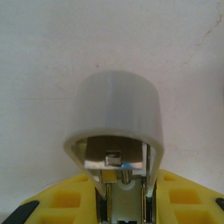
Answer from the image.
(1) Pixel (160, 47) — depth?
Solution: Somewhere near 100 millimeters.
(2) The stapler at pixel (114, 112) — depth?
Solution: Somewhere near 47 millimeters.
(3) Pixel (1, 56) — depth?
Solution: Somewhere near 94 millimeters.
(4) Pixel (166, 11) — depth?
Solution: Somewhere near 98 millimeters.
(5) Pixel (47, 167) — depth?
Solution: Somewhere near 103 millimeters.
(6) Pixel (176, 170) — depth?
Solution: Somewhere near 109 millimeters.
